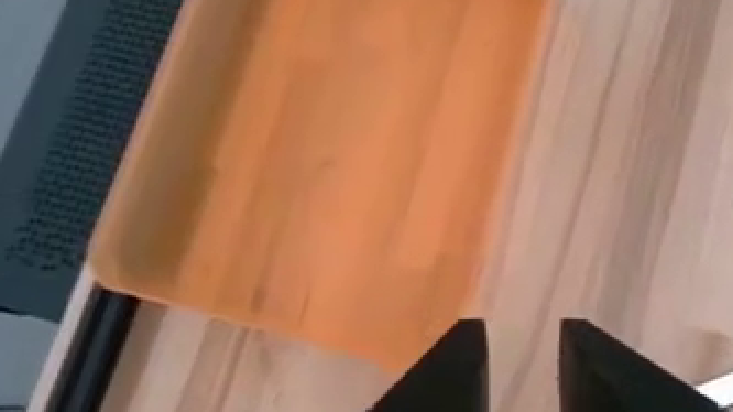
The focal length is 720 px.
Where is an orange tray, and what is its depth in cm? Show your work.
Pixel: (304, 201)
Endpoints: (167, 46), (513, 143)
Span in pixels = √((513 − 167)² + (143 − 46)²) = 359 px
Physical span ≈ 19.4 cm
Depth = focal length × physical span ÷ span in pixels = 720 × 19.4 ÷ 359 = 38.9 cm
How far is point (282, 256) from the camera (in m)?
0.403
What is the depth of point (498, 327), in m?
0.384
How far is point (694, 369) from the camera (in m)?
0.371
